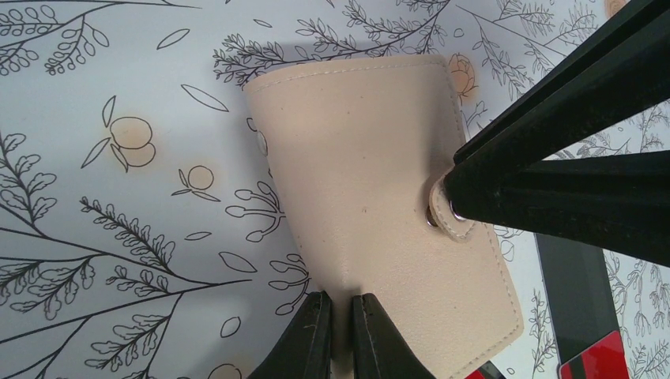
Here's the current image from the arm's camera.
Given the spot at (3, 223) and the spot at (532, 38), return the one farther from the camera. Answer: The spot at (532, 38)
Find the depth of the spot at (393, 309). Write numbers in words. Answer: Ten centimetres
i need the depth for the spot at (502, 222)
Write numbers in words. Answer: Ten centimetres
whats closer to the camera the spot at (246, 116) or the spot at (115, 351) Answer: The spot at (115, 351)
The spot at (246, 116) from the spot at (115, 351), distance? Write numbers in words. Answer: Seven centimetres
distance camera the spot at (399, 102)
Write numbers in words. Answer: Eleven centimetres
